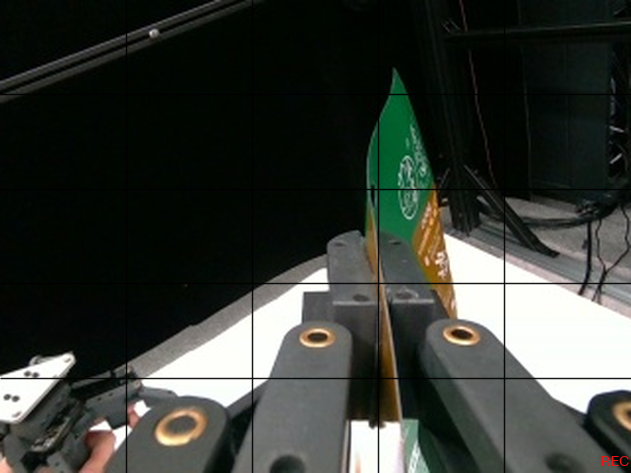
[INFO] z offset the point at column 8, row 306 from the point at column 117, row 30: 0.163 m
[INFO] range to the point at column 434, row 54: 1.279 m
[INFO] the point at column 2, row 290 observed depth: 1.134 m
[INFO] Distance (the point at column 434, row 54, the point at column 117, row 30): 0.869 m
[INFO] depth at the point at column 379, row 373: 0.081 m
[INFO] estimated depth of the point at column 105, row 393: 0.399 m
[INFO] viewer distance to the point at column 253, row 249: 1.443 m
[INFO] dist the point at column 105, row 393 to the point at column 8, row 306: 0.984 m
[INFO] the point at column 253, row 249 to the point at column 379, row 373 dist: 1.379 m
